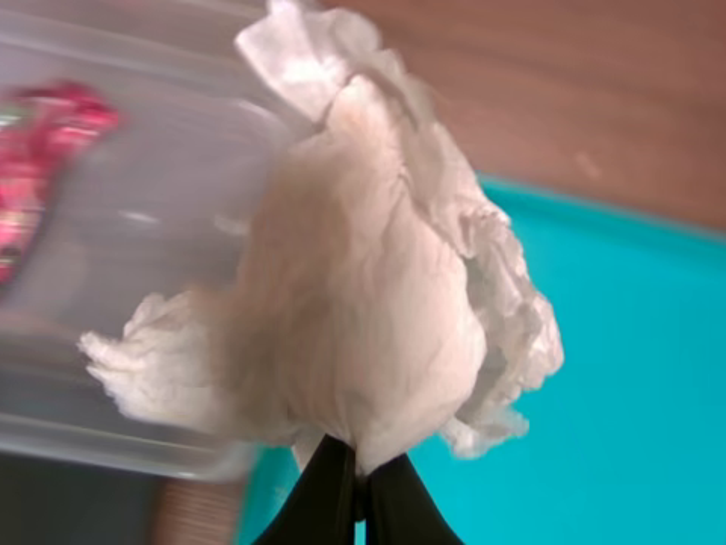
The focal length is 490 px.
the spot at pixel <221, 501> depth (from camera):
28.7cm.
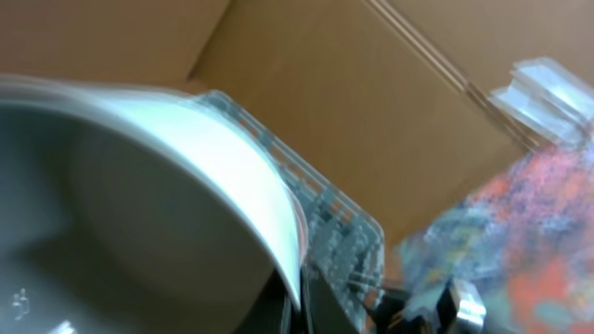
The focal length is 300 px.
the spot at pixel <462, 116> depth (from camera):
71.4cm.
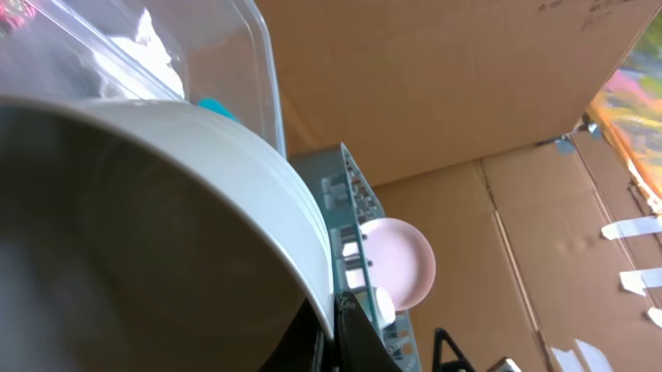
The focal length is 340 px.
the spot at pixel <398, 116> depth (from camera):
87.7cm.
